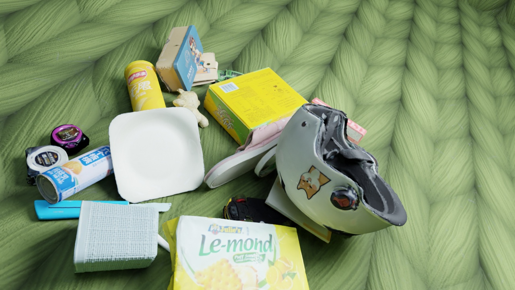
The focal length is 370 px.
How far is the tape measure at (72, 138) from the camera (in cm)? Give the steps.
Opposite edges: (50, 140), (89, 140)
Physical size ≈ 7.3 cm
Apparent size = 89 - 50 = 39 px
Distance from the camera = focal length * physical size / apparent size = 370 * 7.3 / 39 = 69.3 cm
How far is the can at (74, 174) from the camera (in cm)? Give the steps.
Opposite edges: (39, 192), (111, 158)
Physical size ≈ 13.6 cm
Apparent size = sqrt((111 - 39)^2 + (192 - 158)^2) = 80 px
Distance from the camera = focal length * physical size / apparent size = 370 * 13.6 / 80 = 62.9 cm
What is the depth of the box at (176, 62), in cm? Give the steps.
Opposite edges: (191, 25), (170, 91)
Physical size ≈ 16.8 cm
Apparent size = sqrt((191 - 170)^2 + (91 - 25)^2) = 69 px
Distance from the camera = focal length * physical size / apparent size = 370 * 16.8 / 69 = 90.1 cm
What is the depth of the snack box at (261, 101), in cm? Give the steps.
Opposite edges: (216, 120), (284, 80)
Physical size ≈ 19.1 cm
Apparent size = sqrt((284 - 216)^2 + (120 - 80)^2) = 79 px
Distance from the camera = focal length * physical size / apparent size = 370 * 19.1 / 79 = 89.5 cm
